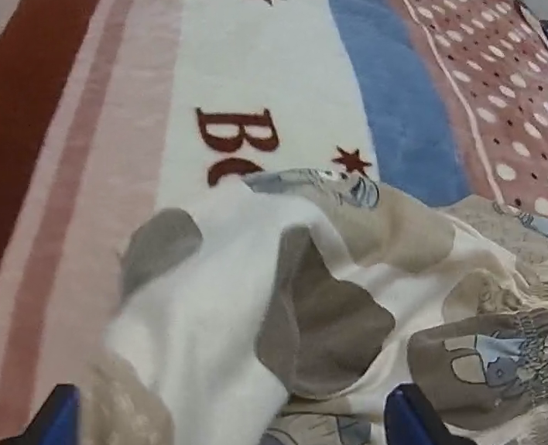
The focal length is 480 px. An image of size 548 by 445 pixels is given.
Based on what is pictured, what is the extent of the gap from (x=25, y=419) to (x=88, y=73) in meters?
0.235

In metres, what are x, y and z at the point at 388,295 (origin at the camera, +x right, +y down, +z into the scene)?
(0.050, 0.031, 0.202)

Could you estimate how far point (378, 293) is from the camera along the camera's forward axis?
0.199 metres

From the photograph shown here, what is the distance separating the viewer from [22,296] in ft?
0.670

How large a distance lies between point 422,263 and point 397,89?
0.212 meters

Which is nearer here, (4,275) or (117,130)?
(4,275)

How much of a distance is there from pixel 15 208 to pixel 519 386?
0.272 meters

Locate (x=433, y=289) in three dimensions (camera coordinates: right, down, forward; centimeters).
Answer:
(7.5, 3.0, 21.4)

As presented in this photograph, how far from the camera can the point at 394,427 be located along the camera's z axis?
0.106m

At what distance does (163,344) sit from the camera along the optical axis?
0.131 m

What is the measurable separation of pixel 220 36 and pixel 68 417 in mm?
330

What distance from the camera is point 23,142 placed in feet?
0.853

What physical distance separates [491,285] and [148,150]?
208mm

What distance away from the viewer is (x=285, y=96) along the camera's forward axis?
0.334m

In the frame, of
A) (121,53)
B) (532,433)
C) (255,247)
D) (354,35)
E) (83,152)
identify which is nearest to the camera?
(255,247)

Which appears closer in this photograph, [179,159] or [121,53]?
[179,159]

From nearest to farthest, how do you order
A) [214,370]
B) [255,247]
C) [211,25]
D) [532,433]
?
[214,370] < [255,247] < [532,433] < [211,25]

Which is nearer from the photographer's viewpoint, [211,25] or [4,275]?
[4,275]

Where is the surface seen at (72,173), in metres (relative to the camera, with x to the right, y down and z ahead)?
(-0.115, -0.030, 0.255)

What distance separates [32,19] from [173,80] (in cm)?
14.7

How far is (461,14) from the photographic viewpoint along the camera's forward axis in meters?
0.530

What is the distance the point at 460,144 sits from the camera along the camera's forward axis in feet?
1.173

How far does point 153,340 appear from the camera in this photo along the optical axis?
132 millimetres
